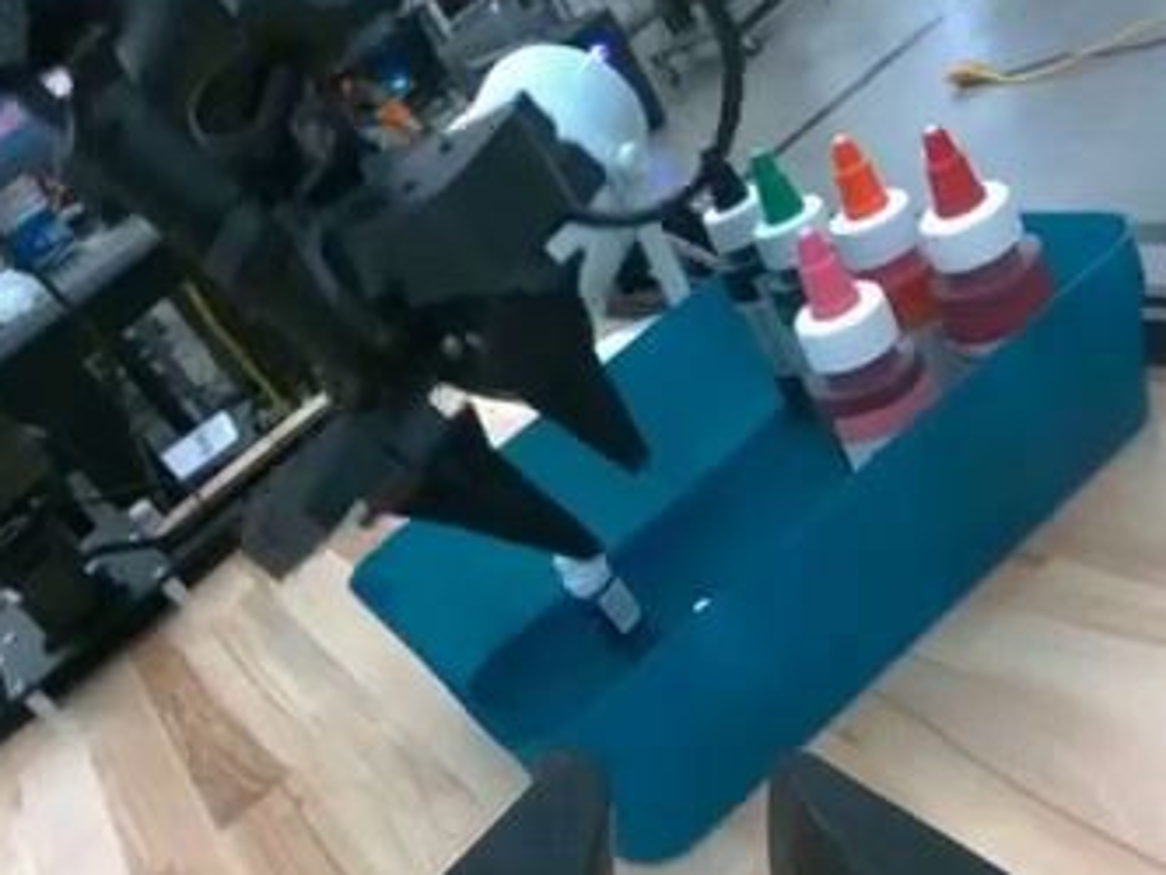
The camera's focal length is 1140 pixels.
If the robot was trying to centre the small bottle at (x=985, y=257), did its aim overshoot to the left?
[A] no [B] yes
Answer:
B
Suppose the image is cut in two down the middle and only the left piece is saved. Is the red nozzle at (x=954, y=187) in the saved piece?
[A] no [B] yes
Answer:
A
